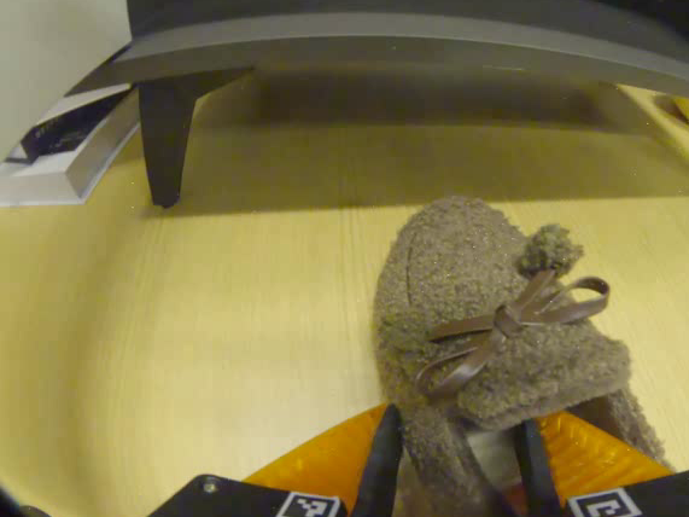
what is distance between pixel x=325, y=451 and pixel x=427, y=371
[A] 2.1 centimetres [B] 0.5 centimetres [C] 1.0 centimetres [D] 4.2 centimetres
D
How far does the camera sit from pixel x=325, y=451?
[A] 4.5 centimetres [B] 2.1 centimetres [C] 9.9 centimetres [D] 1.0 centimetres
C
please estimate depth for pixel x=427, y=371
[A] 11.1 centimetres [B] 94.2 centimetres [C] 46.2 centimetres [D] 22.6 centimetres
A
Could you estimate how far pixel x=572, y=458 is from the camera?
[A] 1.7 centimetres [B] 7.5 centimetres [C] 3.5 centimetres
B
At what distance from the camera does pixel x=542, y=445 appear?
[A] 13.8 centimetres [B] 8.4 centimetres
B
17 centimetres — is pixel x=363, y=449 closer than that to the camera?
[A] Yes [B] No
A
